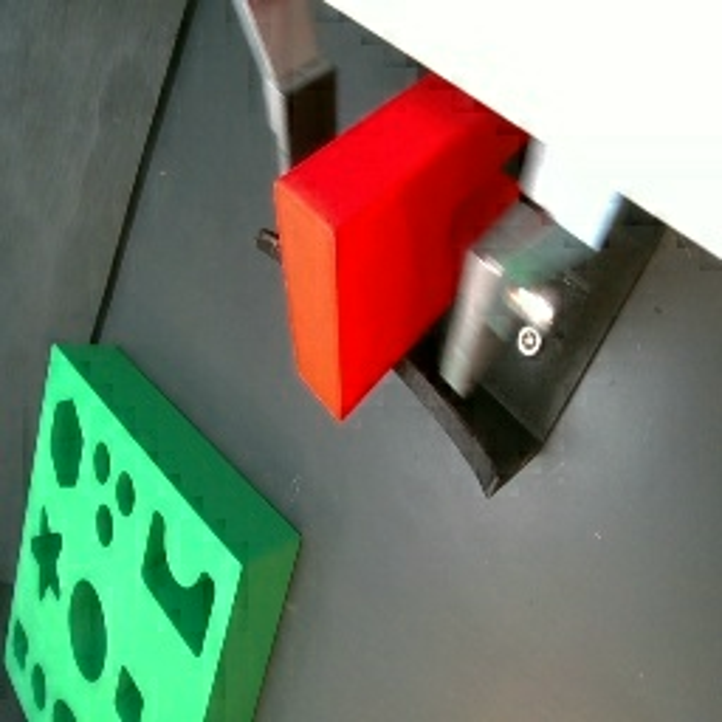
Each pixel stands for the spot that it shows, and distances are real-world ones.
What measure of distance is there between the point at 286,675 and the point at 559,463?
0.192 meters

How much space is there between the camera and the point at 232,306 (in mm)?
301

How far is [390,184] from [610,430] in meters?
0.128

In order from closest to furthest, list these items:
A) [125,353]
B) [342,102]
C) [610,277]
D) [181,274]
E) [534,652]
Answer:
[610,277] → [534,652] → [342,102] → [181,274] → [125,353]

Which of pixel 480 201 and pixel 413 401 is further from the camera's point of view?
pixel 413 401

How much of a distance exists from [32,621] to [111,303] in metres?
0.205

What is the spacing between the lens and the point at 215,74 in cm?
31.2

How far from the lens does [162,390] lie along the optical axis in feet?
1.125

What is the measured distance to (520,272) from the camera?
0.111m

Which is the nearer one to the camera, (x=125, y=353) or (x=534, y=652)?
(x=534, y=652)

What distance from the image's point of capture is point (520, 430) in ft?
0.598

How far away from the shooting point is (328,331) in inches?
5.05

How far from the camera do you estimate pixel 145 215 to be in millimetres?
358

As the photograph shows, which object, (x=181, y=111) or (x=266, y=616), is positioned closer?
(x=266, y=616)

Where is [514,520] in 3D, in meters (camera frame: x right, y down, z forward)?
(0.074, 0.053, 0.200)

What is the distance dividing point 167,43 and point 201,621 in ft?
1.000

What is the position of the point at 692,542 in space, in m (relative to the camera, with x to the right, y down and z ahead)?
(0.128, 0.050, 0.164)

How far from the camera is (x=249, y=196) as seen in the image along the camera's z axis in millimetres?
293

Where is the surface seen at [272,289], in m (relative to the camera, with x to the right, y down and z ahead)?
(-0.051, -0.036, 0.282)

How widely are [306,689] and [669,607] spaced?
0.637 ft

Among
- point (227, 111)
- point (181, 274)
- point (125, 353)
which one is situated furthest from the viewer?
point (125, 353)

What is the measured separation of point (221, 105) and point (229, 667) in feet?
0.893

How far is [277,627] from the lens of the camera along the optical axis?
0.277 metres
